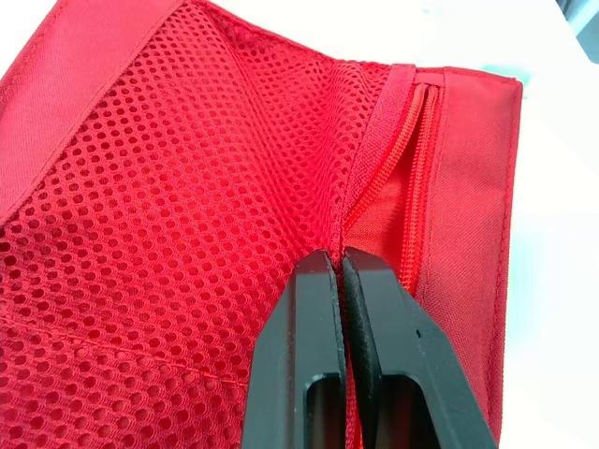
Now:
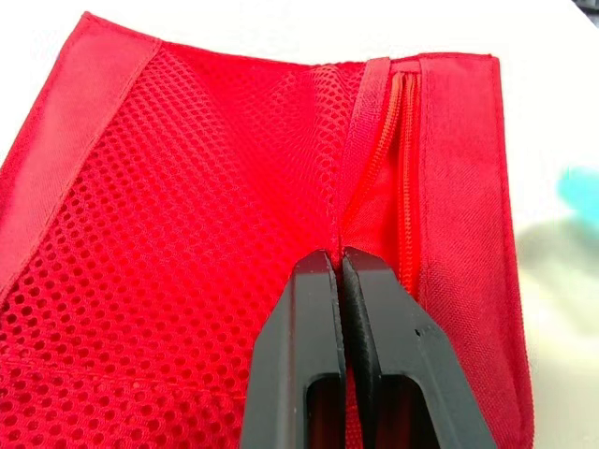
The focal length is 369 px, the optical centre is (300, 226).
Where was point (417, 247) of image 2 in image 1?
moved
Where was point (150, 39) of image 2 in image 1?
out of view
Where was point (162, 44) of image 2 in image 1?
out of view
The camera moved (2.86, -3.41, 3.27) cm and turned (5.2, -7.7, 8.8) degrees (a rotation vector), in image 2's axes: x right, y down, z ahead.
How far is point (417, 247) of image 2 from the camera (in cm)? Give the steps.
Match in image 1: it moved, so can't triangulate
Depth ≈ 10.3 cm
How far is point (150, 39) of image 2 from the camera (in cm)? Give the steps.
Match in image 1: out of view, so can't triangulate
Depth ≈ 15.5 cm
